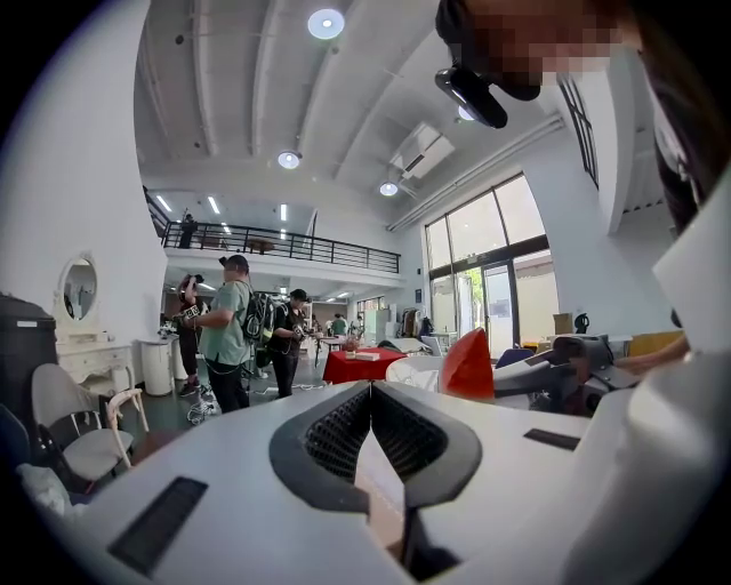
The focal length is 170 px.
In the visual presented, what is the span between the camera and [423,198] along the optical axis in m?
4.888

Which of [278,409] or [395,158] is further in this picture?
[395,158]

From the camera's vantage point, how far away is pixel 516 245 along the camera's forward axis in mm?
3160

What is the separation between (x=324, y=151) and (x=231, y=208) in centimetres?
339.5

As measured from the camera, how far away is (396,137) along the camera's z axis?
3.624 metres

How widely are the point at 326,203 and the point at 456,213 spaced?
4.179 m

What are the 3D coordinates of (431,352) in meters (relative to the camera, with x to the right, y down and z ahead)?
(1.722, 1.521, 4.386)

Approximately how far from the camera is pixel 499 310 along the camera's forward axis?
3.537 metres

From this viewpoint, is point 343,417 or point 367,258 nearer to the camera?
point 343,417

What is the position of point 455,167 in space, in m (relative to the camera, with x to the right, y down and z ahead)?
(2.440, -3.580, 3.848)

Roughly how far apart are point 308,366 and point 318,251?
3.300 m

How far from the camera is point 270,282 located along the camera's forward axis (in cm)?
491.0

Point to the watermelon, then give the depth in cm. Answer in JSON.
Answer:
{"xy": [468, 363], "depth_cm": 14.1}

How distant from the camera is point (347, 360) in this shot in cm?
161.9

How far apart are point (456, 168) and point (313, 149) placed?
13.331ft

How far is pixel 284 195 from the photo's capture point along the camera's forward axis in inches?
185.80

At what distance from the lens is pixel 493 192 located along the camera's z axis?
11.677 feet

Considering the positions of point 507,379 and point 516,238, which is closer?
point 507,379
